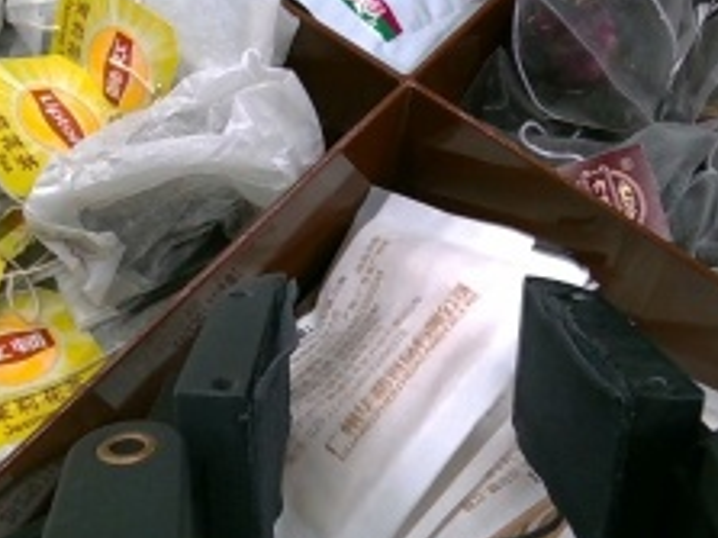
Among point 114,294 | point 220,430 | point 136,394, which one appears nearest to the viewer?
point 220,430

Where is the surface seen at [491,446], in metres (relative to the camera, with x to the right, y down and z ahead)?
(0.022, 0.029, 0.114)

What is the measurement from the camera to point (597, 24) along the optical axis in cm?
14.1

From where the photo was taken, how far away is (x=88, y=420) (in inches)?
4.04

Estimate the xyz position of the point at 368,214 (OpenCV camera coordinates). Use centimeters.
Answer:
(0.2, -1.1, 14.0)

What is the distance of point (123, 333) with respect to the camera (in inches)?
5.15

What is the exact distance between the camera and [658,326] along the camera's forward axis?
0.130 meters

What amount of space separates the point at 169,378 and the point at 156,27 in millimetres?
70

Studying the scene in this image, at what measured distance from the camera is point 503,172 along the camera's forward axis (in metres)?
0.130

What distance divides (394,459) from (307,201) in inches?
1.83

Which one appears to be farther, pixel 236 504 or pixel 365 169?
pixel 365 169

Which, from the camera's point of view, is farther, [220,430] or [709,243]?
[709,243]

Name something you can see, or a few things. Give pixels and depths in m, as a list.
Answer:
- white sachets (420,346): 0.123 m
- tray (436,153): 0.137 m

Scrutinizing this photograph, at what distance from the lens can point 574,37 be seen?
13.9cm

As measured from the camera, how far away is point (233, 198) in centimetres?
12.7

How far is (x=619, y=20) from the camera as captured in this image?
144 millimetres

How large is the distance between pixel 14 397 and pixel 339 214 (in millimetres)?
67

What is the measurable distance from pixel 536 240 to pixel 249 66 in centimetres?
6.1
